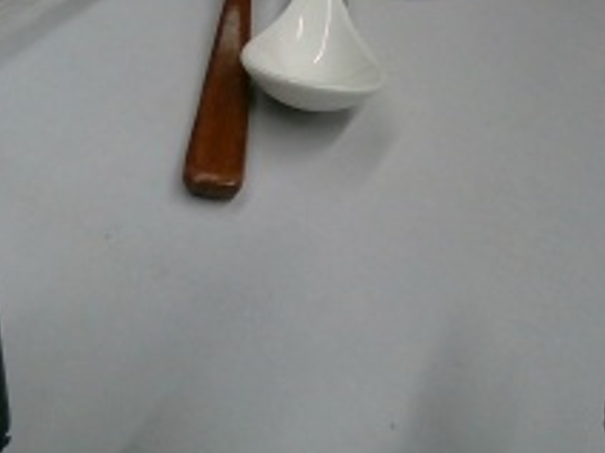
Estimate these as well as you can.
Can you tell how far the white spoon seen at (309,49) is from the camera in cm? 19.9 cm
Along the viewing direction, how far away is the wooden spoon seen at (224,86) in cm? 18.6 cm
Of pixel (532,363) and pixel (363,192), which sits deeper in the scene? pixel (363,192)
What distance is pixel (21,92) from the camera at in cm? 18.1 cm
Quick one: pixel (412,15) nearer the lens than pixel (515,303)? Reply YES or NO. NO
